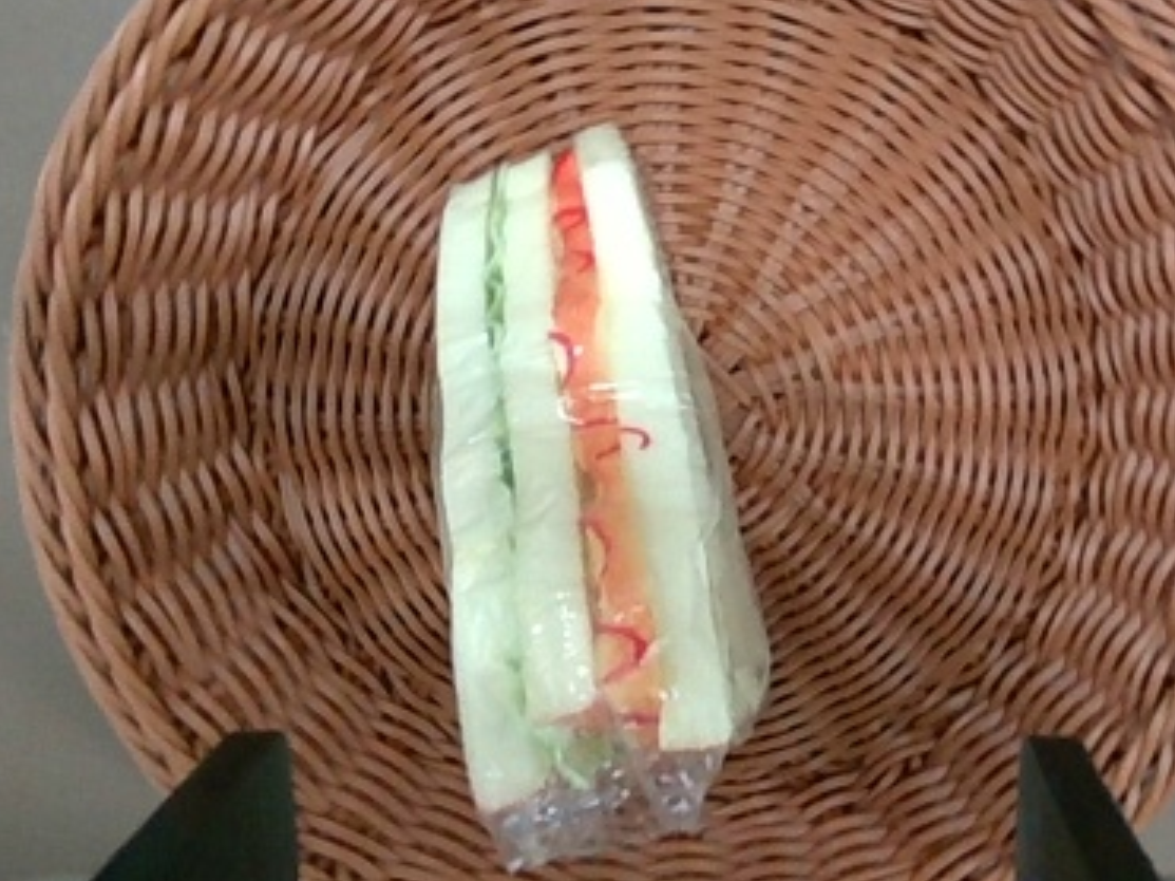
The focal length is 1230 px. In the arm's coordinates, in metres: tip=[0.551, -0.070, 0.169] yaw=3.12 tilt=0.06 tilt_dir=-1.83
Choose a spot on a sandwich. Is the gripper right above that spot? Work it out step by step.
Sandwich: pixel (584, 476)
Where the gripper would land: (680, 630)
Error right in the image ≈ -0.018 m
Error up in the image ≈ 0.023 m
Image right, in the arm's axes = (cos(yaw), sin(yaw)) = (cos(3.12), sin(3.12)) = (-1.000, 0.022)
Image up, in the arm's axes = (-sin(yaw), cos(yaw)) = (-0.022, -1.000)
Move = error right · image right + error up · image up = -0.018 · (-1.000, 0.022) + 0.023 · (-0.022, -1.000) = (0.017, -0.023) m
New position = tip + move = (0.551, -0.070) + (0.017, -0.023) = (0.568, -0.093) m
Length of the move = √(0.017² + (-0.023)²) = 0.029 m
Lined up (within 0.02 m)? 0.029 ≥ 0.02, so no
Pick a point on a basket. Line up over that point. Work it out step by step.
Basket: pixel (1005, 375)
Where the gripper would land: (680, 630)
Error right in the image ≈ 0.079 m
Error up in the image ≈ 0.031 m
Image right, in the arm's axes = (cos(yaw), sin(yaw)) = (cos(3.12), sin(3.12)) = (-1.000, 0.022)
Image up, in the arm's axes = (-sin(yaw), cos(yaw)) = (-0.022, -1.000)
Move = error right · image right + error up · image up = 0.079 · (-1.000, 0.022) + 0.031 · (-0.022, -1.000) = (-0.080, -0.029) m
New position = tip + move = (0.551, -0.070) + (-0.080, -0.029) = (0.471, -0.099) m
Length of the move = √((-0.080)² + (-0.029)²) = 0.085 m
Lined up before the move (within 0.02 m)? 0.085 ≥ 0.02, so no
